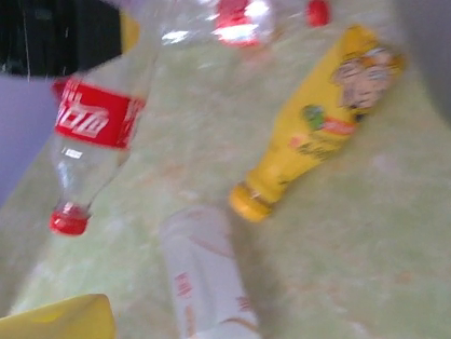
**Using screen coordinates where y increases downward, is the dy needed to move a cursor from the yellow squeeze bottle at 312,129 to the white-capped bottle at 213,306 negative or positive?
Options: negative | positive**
positive

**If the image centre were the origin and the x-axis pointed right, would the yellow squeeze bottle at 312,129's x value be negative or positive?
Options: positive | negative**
positive

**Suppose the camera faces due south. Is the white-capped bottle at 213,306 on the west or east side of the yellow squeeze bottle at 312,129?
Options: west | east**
east

